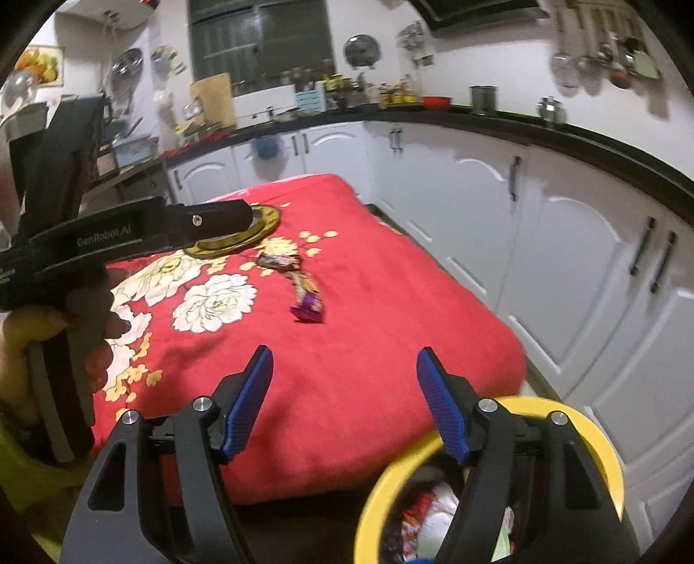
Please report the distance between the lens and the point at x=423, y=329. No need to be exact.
approx. 24 centimetres
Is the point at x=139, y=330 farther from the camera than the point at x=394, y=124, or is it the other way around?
the point at x=394, y=124
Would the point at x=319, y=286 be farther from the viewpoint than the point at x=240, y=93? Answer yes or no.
no
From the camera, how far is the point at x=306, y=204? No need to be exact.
approx. 50 centimetres
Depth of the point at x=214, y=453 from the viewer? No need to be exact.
approx. 6 centimetres
